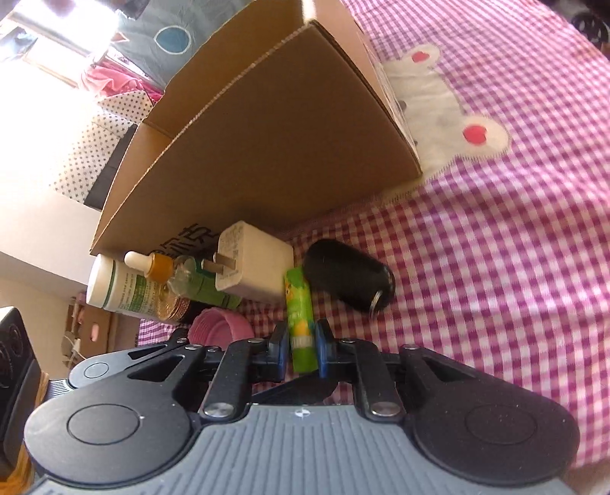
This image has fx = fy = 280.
1. How far is the spot at 170,46 located from the spot at 188,481 (cm)?
175.5 centimetres
2. i need the depth for the spot at 212,277
Give it in cm.
19.8 centimetres
3. Along the viewing direction, how far away is the spot at 367,97 (cm)?
10.2 centimetres
4. what depth is the spot at 170,46 at
Give it in cm.
109.8 centimetres
5. Verify: the spot at 188,481 has smaller depth from the camera than the spot at 229,371. Yes or no?
yes
6. What distance separates the spot at 301,155 from the camera (cm)?
13.5 centimetres
7. quick q: the spot at 281,147 under 30 centimetres from the cam? Yes or no?
yes
